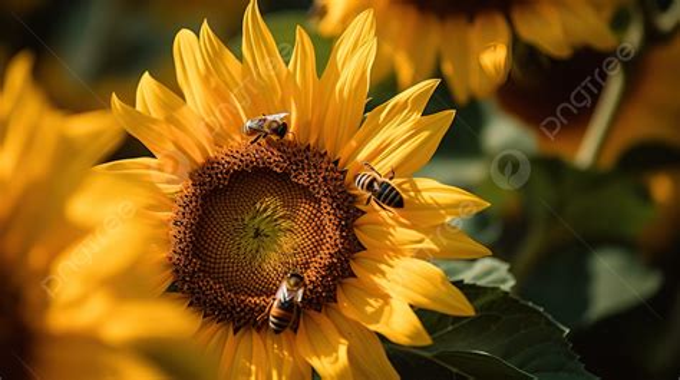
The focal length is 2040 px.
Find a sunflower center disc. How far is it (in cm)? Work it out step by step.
Location: (261, 230)
Endpoints: (175, 278), (343, 182)
Span in pixels = √((343 − 175)² + (278 − 182)²) = 193 px
Actual span ≈ 4.6 cm
Depth = focal length × actual span ÷ span in pixels = 2040 × 4.6 ÷ 193 = 48.6 cm
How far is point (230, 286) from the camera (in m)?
0.480
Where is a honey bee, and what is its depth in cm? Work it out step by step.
Location: (286, 304)
Endpoints: (274, 333), (297, 273)
Span in pixels = √((297 − 274)² + (333 − 273)²) = 64 px
Actual span ≈ 1.5 cm
Depth = focal length × actual span ÷ span in pixels = 2040 × 1.5 ÷ 64 = 47.8 cm
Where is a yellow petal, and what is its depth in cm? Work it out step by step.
Location: (346, 83)
Endpoints: (329, 151), (366, 10)
Span in pixels = √((366 − 329)² + (151 − 10)²) = 146 px
Actual span ≈ 3.4 cm
Depth = focal length × actual span ÷ span in pixels = 2040 × 3.4 ÷ 146 = 47.5 cm
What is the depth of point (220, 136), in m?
0.489
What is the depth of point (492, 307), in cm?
48.3
